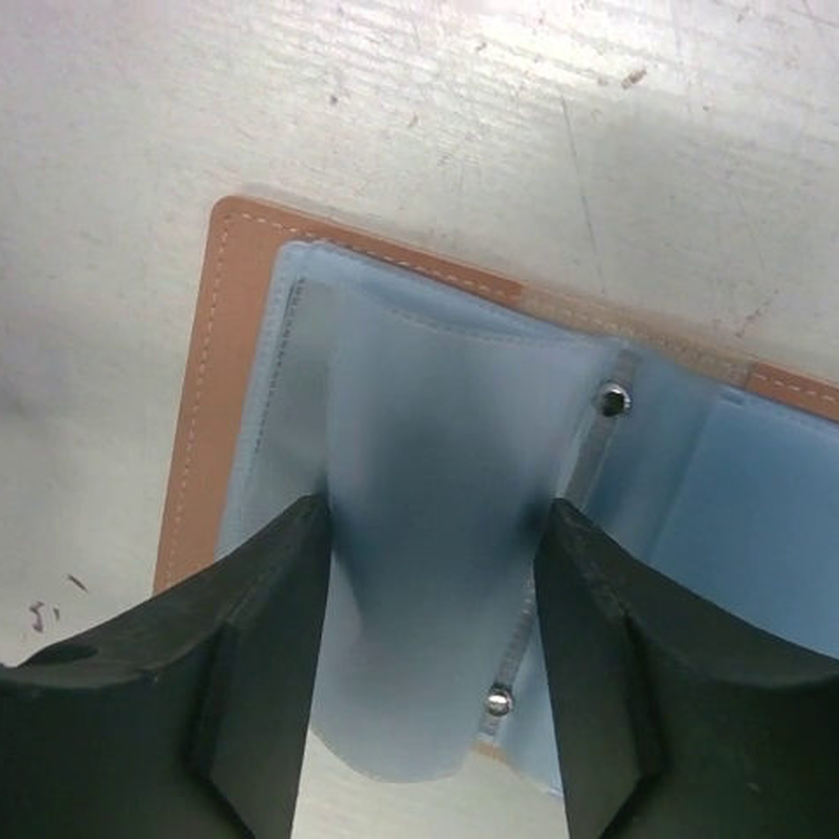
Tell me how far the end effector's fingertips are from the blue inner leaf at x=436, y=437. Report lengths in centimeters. 2.0
